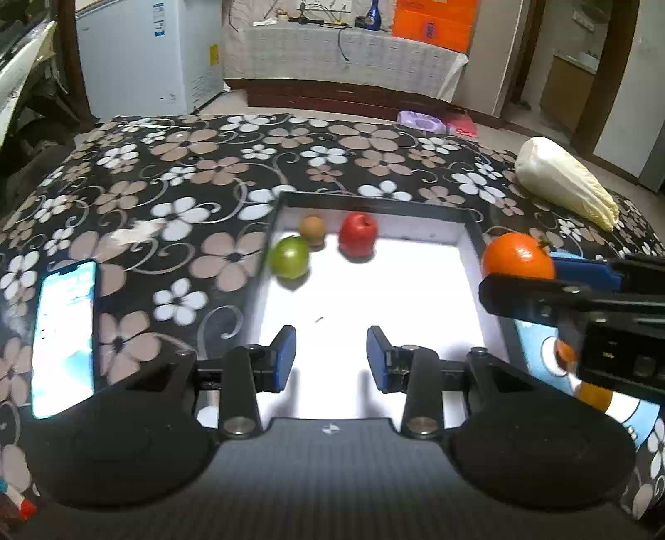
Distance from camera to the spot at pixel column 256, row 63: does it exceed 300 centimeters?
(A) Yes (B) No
(B)
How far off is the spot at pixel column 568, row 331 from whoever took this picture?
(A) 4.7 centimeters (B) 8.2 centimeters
(B)
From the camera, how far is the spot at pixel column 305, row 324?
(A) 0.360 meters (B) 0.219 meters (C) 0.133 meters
(B)
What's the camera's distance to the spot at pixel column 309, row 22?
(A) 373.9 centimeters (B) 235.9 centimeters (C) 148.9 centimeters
(C)
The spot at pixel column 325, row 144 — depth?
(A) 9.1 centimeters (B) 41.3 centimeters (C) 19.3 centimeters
(B)
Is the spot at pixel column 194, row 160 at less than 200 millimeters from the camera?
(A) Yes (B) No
(B)
